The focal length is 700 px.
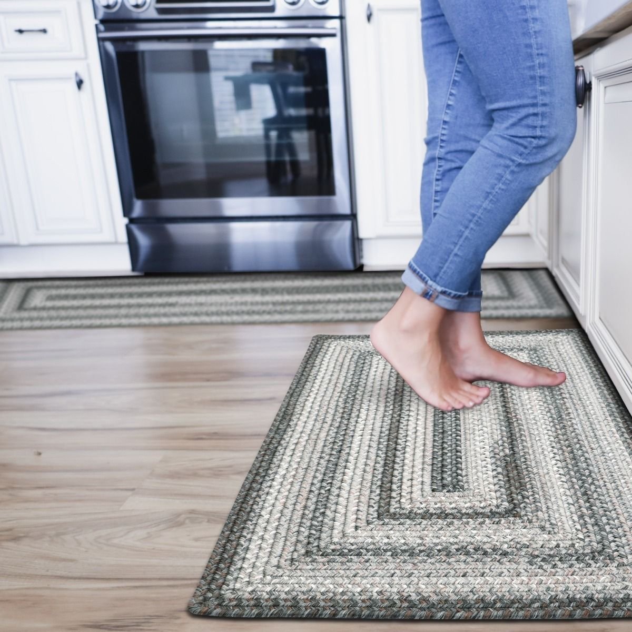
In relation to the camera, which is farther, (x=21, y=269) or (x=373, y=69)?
(x=21, y=269)

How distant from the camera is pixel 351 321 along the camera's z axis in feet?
5.24

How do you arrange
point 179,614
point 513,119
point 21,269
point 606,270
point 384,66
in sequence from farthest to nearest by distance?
1. point 21,269
2. point 384,66
3. point 606,270
4. point 513,119
5. point 179,614

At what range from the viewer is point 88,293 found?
1.96m

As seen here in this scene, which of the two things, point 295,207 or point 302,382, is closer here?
point 302,382

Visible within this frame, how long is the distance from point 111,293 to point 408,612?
147cm

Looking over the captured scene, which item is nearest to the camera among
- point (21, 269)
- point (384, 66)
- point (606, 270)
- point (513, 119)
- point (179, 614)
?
point (179, 614)

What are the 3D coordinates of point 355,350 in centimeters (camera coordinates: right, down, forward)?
(8, 7, 137)

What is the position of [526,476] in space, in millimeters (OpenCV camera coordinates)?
(267, 204, 894)

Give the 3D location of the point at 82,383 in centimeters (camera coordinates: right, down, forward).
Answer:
(-45, 13, 135)

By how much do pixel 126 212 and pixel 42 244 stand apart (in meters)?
0.31

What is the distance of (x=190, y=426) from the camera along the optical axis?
1.13 metres

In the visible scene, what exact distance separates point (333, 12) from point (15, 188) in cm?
105

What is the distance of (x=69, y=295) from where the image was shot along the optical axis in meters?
1.95

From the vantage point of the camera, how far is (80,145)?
6.61ft

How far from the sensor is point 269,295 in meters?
1.83

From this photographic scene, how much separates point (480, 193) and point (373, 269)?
41.8 inches

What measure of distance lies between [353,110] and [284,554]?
4.51ft

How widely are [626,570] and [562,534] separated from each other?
8 centimetres

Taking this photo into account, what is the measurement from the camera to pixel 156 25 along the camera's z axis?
1851mm

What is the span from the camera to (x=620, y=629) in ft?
2.14

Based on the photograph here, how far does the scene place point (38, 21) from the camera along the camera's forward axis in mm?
1917

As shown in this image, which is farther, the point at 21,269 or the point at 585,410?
the point at 21,269
